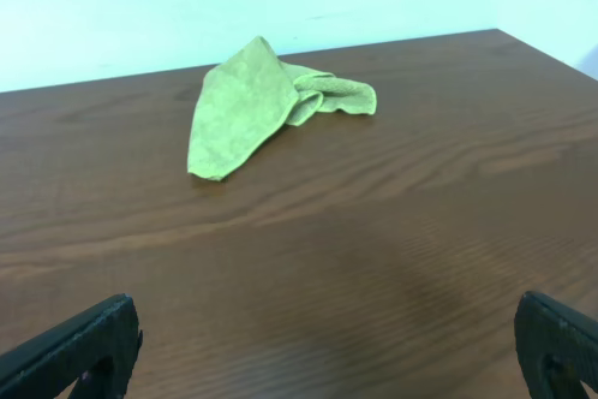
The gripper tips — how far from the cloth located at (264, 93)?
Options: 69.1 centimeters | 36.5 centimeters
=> 36.5 centimeters
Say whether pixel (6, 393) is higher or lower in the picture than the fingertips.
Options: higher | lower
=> lower
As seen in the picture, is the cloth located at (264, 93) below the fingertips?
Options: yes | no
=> no
